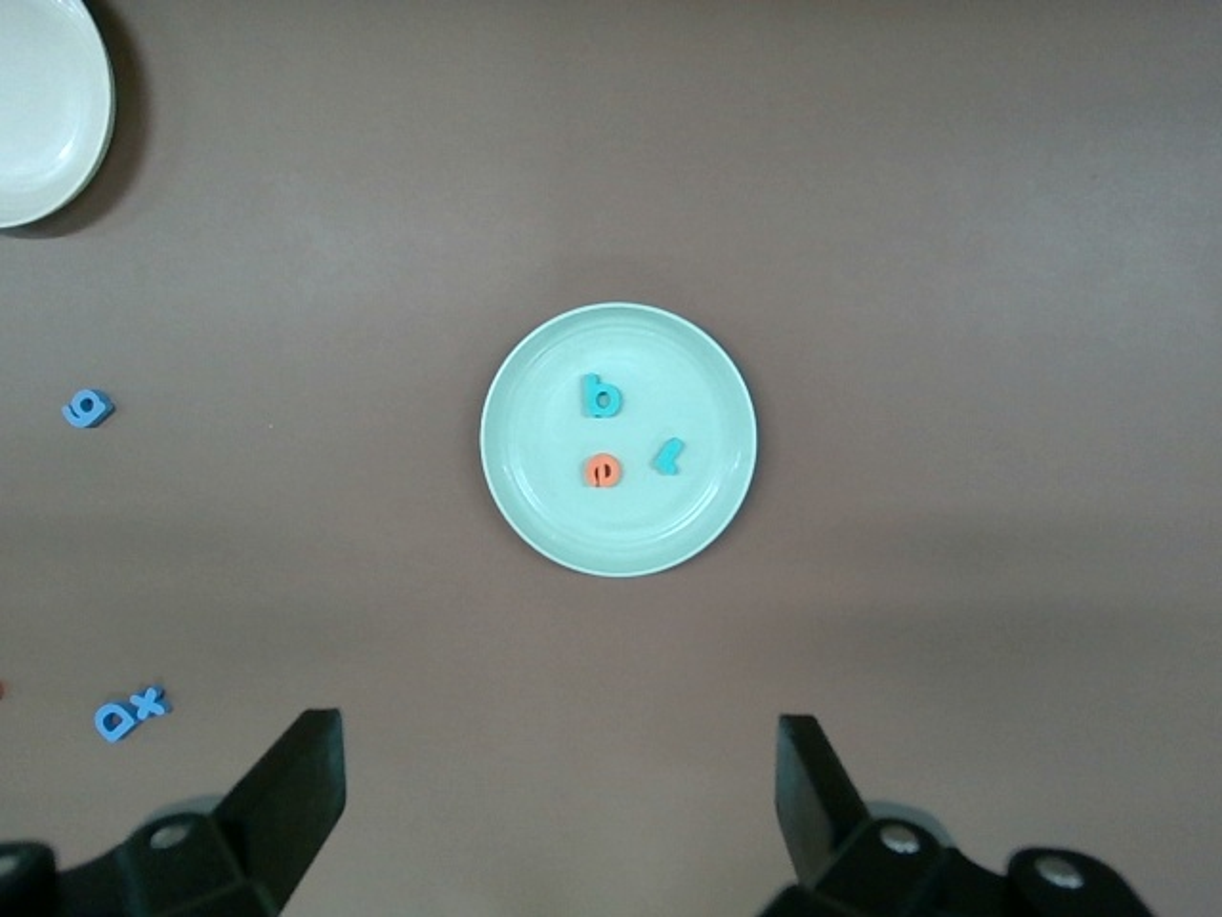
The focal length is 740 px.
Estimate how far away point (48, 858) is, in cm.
10.8
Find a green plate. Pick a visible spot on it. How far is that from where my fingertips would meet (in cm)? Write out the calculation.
Where the fingertips would meet: at (567, 730), depth ≈ 16.4 cm
Green plate: at (621, 543), depth ≈ 55.6 cm
Forward = object depth − fingertip depth = 55.6 − 16.4 = 39.2 cm
Right of the fingertips ≈ 1.5 cm
Down from the fingertips ≈ 0.2 cm
Total distance = √(forward² + right² + down²) = √(39.2² + 1.5² + 0.2²) = 39.2 cm
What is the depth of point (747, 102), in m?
0.52
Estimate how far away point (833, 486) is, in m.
0.55
